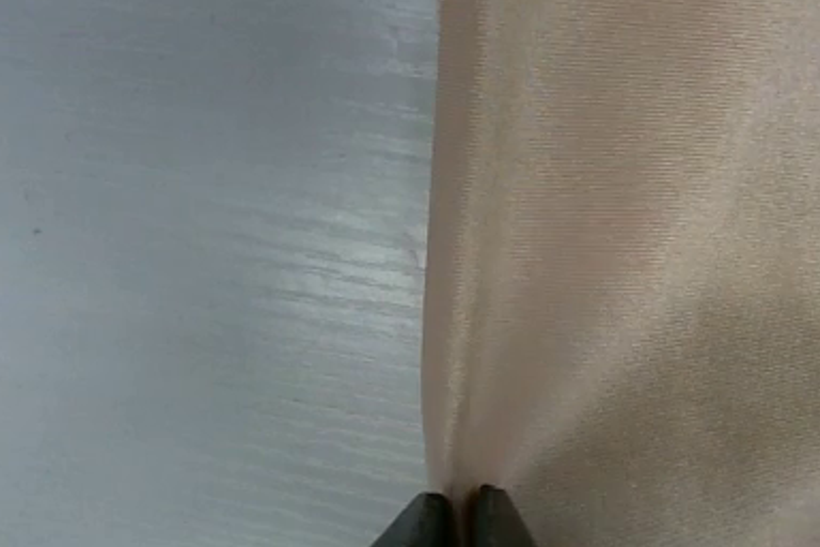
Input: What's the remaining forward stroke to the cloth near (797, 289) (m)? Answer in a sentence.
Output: The approach-axis offset between the TCP and the cloth near (797, 289) is 0.020 metres.
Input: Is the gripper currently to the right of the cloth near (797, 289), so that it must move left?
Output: Nope
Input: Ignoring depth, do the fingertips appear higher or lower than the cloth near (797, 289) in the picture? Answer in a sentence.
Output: In the picture, the fingertips appear lower than the cloth near (797, 289).
